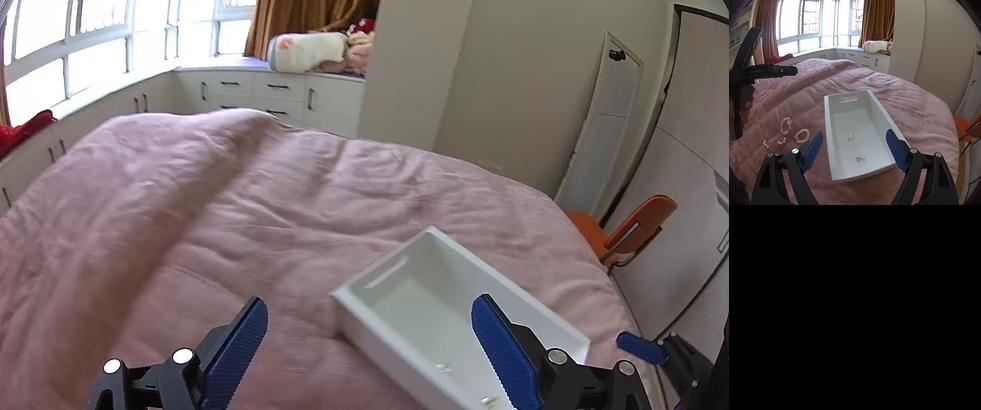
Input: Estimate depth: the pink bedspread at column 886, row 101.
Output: About 48.1 cm from the camera.
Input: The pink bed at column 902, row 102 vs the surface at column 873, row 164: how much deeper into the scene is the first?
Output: The pink bed at column 902, row 102 is 21.9 cm farther back.
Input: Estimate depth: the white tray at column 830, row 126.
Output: I'd say 24.1 cm.
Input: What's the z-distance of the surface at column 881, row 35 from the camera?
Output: Approximately 165.6 cm.
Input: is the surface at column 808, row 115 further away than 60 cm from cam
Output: Nope
